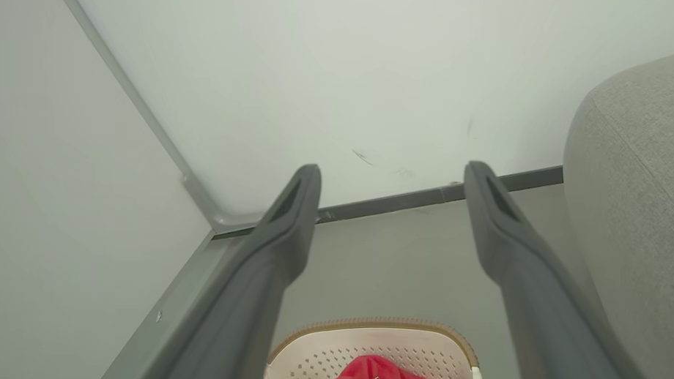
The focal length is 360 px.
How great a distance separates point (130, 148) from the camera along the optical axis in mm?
924

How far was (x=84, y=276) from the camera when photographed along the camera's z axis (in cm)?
78.8

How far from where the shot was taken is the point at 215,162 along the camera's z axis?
1034mm

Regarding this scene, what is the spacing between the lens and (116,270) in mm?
847

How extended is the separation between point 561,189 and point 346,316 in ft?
1.78

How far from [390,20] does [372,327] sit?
21.34 inches

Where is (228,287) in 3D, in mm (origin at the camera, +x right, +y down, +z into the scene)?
(-21, 19, 75)

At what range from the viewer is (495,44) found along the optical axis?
65.1cm

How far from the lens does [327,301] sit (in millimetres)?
816

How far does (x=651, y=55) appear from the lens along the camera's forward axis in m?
0.58

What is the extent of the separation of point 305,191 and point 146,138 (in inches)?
39.13

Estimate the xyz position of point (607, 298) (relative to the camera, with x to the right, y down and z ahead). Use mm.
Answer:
(293, 119, 376)

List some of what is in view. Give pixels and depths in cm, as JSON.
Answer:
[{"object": "basket", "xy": [336, 350], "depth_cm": 56.6}]

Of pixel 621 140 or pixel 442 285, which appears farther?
pixel 442 285

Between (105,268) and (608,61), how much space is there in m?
1.09

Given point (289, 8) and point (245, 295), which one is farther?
point (289, 8)

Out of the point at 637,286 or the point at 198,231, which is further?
the point at 198,231

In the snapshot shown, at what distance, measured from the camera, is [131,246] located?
0.89 meters
